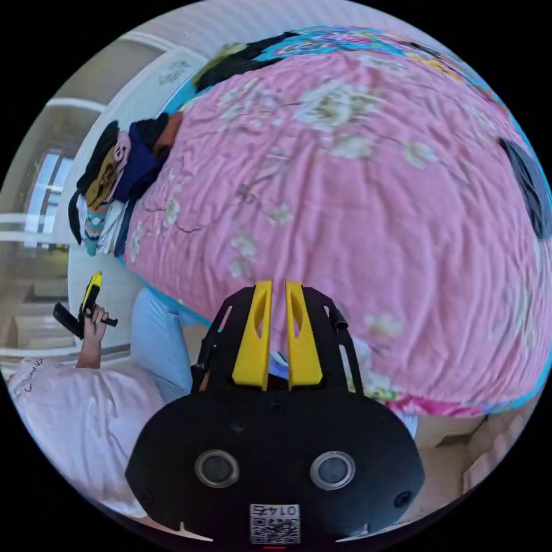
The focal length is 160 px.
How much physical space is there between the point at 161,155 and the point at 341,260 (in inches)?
28.11

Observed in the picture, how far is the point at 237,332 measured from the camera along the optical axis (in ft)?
0.257

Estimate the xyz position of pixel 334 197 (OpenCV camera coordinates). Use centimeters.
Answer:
(7.8, -10.9, 18.5)

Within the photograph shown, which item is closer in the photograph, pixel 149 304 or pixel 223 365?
pixel 223 365

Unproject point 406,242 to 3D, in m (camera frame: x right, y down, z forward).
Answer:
(0.151, -0.045, 0.146)

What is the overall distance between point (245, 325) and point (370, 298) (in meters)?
0.151

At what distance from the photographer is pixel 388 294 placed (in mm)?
157

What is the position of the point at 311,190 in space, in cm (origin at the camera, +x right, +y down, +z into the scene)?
(5.1, -12.7, 20.0)

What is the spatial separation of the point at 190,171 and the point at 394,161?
44.4 cm

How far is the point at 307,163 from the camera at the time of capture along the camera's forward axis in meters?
0.203

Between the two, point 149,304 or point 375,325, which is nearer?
point 375,325

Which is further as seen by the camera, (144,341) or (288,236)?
(144,341)

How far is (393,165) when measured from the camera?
0.468 feet

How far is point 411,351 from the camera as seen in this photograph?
14.1cm

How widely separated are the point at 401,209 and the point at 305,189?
0.430ft

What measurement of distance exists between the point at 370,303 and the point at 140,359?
59.9 cm

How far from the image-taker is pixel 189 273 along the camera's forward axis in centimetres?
31.4

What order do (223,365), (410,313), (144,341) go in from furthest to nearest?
(144,341), (410,313), (223,365)

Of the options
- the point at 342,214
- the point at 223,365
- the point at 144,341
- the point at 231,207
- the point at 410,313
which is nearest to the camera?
the point at 223,365

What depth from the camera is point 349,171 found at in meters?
0.173

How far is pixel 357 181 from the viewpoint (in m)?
0.168

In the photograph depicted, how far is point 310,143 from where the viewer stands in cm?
20.1

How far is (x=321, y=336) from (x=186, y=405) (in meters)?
0.066
